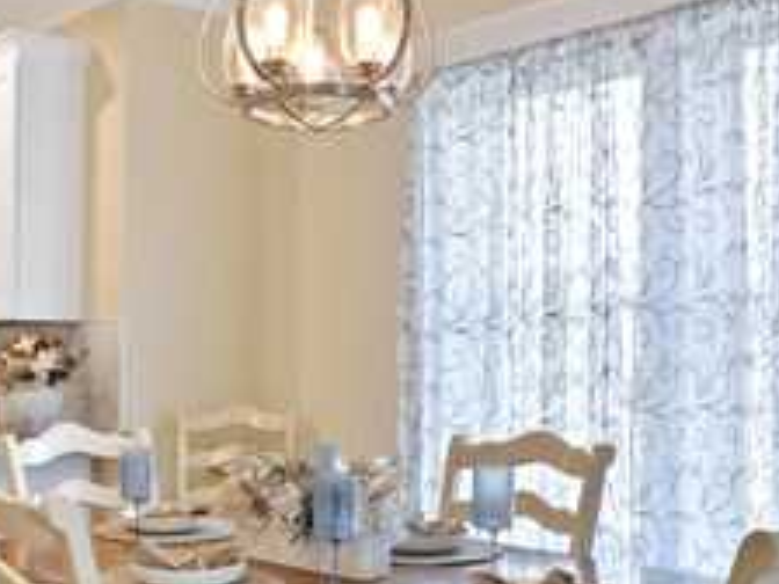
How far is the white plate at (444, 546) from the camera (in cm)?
237.3
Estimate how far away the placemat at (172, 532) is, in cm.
245.9
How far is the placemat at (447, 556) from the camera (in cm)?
233.4
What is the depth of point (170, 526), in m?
2.471
